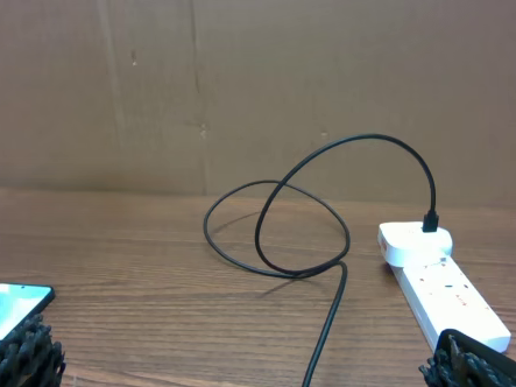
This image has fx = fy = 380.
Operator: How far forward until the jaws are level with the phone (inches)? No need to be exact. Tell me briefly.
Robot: That'd be 9 inches.
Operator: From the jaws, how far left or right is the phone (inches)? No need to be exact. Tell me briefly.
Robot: From here, 10 inches left.
